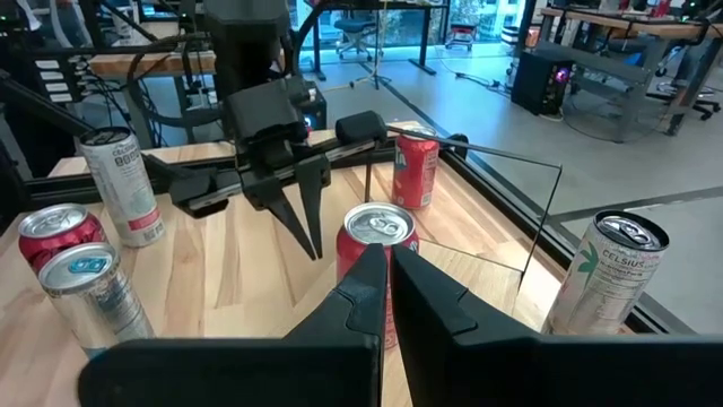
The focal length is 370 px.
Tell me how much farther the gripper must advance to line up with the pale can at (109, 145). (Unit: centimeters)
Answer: 32.3
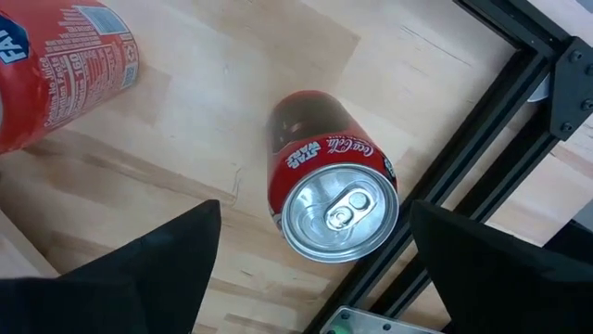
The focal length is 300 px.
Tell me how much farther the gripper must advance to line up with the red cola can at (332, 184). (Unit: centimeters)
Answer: 2.4
